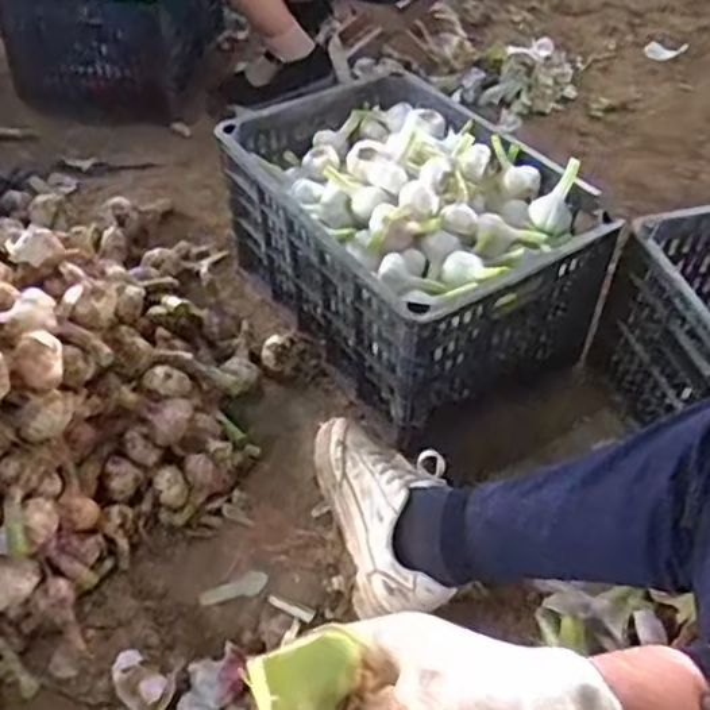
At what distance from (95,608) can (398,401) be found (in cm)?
38.3

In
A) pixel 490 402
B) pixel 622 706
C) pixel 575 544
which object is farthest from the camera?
pixel 490 402

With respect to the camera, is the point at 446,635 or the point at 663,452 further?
the point at 663,452

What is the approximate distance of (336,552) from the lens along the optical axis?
0.795 m

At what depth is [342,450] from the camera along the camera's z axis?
0.800 meters

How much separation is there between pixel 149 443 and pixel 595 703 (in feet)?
2.144

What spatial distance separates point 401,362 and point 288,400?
223mm

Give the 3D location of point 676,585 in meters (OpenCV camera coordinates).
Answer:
(0.250, 0.179, 0.588)

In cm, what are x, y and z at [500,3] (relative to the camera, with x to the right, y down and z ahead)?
(33.2, -80.5, 173.2)

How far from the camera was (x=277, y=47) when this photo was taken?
1.421 m

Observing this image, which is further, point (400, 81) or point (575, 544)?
point (400, 81)

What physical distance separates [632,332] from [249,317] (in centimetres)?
50.8

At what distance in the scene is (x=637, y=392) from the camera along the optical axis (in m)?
0.910

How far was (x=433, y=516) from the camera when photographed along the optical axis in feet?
2.443

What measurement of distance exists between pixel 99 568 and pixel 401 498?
32.0cm

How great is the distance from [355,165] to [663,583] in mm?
584

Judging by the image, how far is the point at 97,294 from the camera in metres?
0.764

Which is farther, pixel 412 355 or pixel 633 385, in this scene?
pixel 633 385

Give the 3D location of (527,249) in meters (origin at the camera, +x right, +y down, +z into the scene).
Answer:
(0.202, -0.125, 0.890)

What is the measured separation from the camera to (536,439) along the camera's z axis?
92.4cm

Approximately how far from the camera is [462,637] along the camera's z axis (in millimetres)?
309

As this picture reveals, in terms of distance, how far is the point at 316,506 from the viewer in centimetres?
85.3

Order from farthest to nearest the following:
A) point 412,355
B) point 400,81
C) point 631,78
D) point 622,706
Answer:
point 631,78
point 400,81
point 412,355
point 622,706
